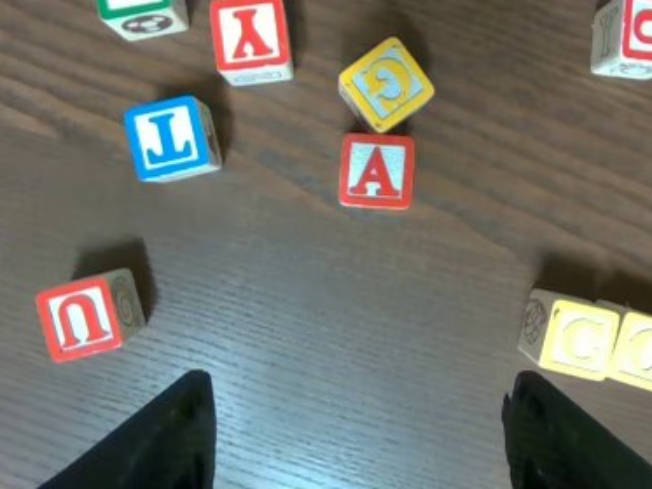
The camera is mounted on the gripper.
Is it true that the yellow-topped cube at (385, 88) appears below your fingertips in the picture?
no

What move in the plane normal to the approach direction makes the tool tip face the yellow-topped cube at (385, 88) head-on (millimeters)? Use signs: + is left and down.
(-12, -11)

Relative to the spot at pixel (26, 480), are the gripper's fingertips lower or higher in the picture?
higher

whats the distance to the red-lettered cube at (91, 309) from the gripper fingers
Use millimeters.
173

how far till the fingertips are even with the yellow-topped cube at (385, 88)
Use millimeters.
162

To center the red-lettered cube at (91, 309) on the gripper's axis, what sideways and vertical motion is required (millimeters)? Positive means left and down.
(108, 69)

